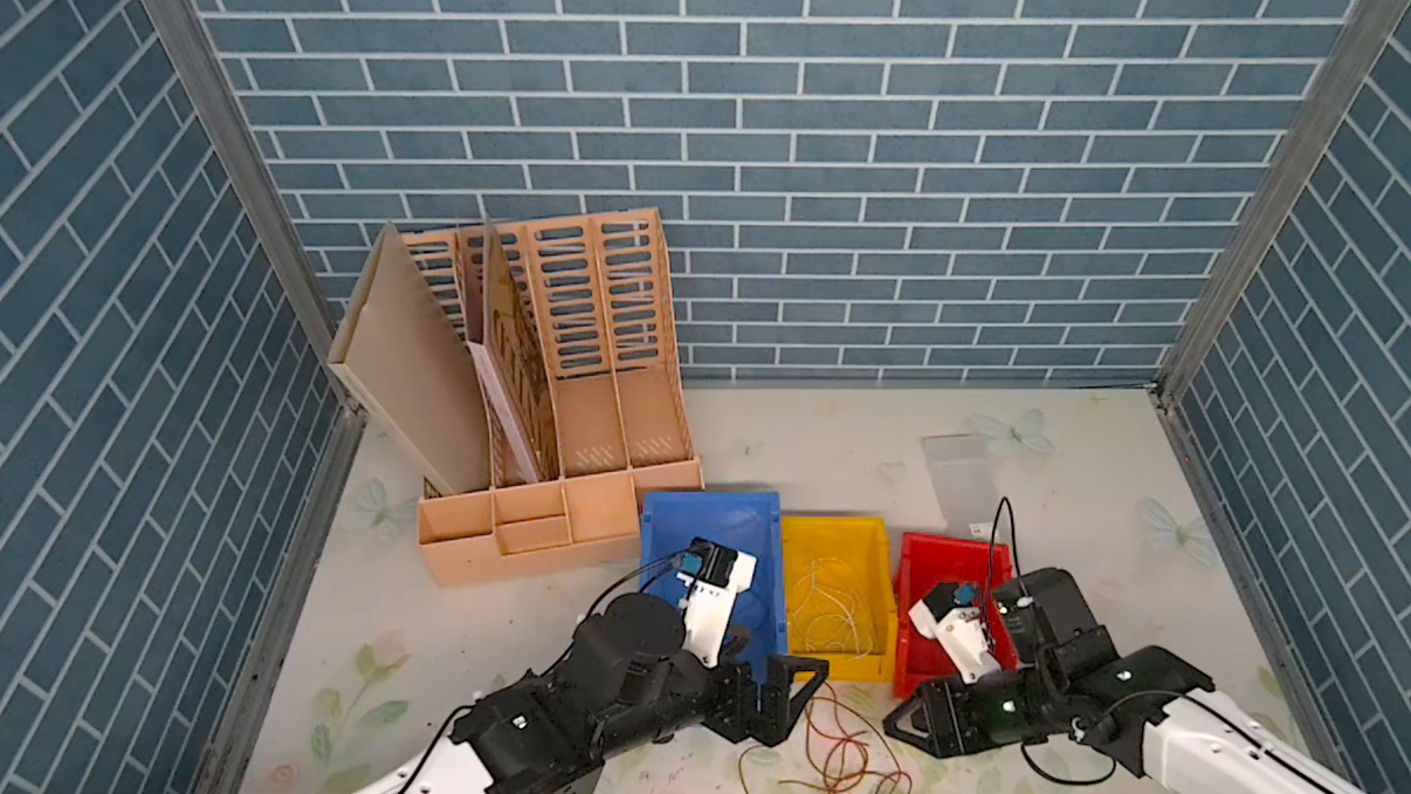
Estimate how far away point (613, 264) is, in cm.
109.8
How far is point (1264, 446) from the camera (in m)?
1.073
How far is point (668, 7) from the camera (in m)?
0.875
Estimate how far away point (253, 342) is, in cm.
104.0
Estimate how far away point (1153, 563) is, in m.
1.058
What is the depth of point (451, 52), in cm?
90.6
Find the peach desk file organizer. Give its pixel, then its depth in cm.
(592, 302), 111.6 cm
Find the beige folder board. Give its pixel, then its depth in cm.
(398, 339), 99.0 cm
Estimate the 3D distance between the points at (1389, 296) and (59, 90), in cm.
124.9
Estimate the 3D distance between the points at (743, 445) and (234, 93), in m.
0.711
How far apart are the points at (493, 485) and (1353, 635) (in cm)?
95.4
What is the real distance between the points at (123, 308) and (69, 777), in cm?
41.6
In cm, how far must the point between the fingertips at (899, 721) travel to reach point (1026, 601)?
21.2
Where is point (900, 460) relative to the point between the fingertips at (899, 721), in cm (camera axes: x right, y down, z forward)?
6.7, -24.8, 33.4
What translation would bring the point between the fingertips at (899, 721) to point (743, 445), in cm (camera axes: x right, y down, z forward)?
-14.2, -26.8, 34.9
